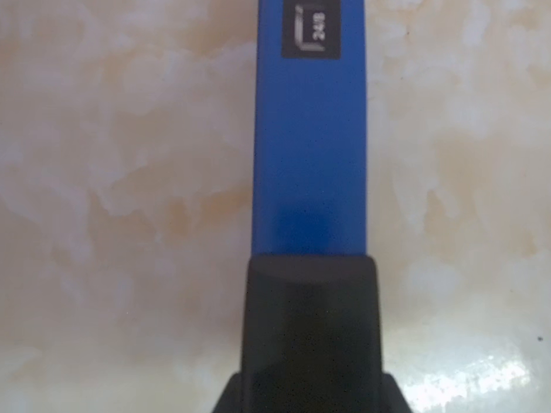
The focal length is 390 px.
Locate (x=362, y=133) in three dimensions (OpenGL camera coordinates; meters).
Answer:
(0.019, 0.015, -0.082)

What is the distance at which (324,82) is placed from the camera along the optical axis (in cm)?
8.3

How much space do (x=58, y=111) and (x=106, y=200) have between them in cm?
3.1

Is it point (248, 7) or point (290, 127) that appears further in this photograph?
point (248, 7)

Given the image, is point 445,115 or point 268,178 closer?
point 268,178

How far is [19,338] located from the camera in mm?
142

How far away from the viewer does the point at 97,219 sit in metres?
0.136

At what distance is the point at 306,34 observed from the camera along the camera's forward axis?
0.084 m

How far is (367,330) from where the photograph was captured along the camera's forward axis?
0.242ft

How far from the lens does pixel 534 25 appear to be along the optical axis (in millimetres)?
119

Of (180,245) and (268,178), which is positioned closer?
(268,178)

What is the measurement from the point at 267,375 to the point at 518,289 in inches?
3.89

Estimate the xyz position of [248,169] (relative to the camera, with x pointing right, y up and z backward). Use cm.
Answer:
(-0.8, 1.2, -13.0)

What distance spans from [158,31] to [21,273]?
0.285 ft

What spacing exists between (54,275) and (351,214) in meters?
0.107

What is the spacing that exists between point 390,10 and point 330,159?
2.74 inches

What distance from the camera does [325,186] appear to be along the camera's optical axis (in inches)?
3.21

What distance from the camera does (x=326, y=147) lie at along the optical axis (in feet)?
0.268

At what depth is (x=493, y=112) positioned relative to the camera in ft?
0.402

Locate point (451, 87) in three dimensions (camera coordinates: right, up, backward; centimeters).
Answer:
(5.8, 3.7, -12.3)
